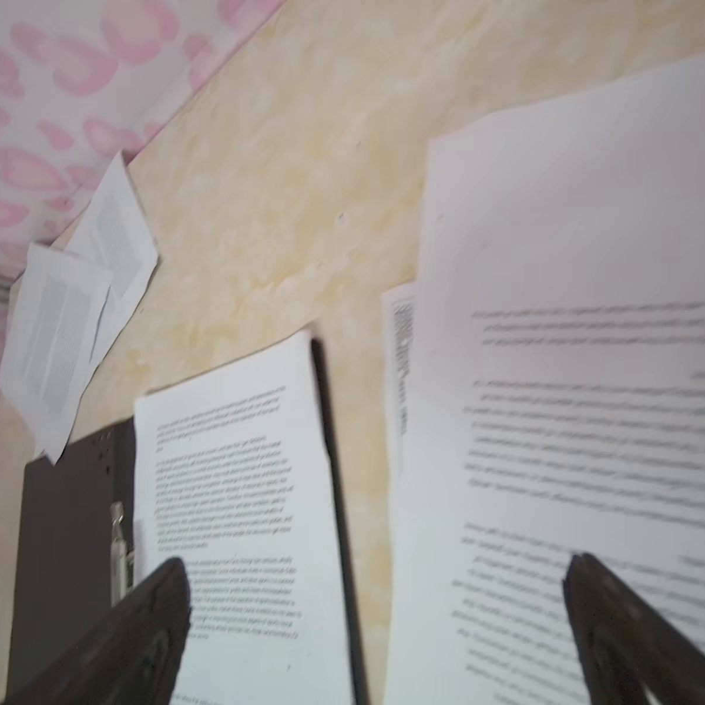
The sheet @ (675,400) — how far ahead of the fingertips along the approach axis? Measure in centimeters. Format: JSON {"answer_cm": 6.7}
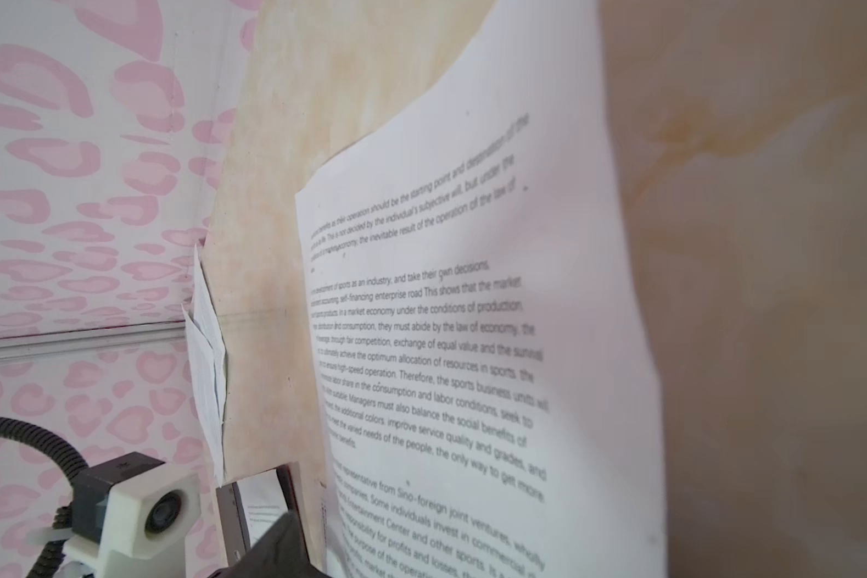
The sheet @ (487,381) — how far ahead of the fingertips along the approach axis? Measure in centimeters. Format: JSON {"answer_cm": 3.4}
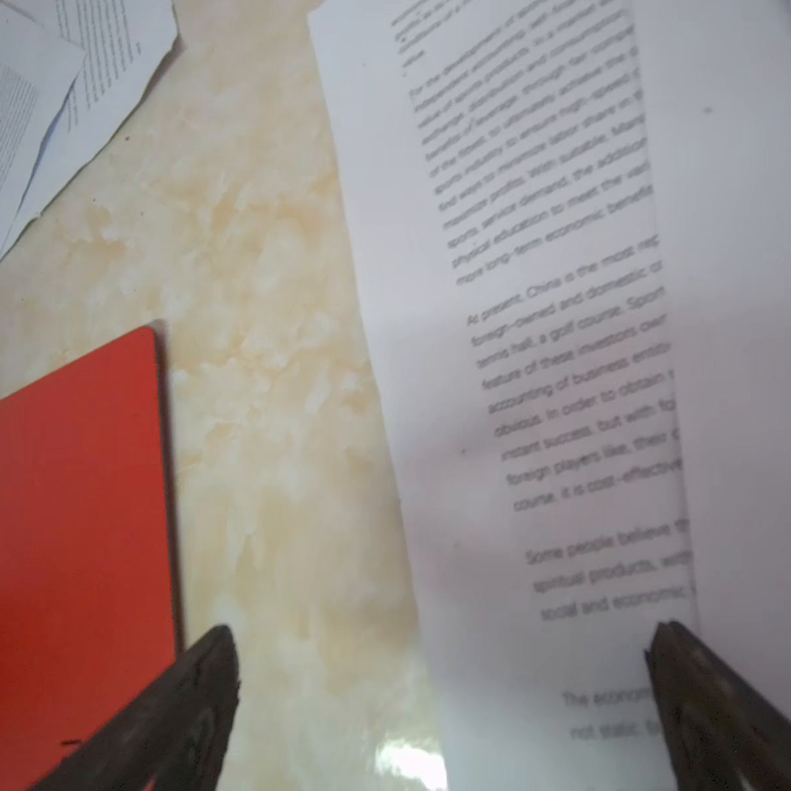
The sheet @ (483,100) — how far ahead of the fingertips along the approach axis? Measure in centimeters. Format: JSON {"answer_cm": 10.5}
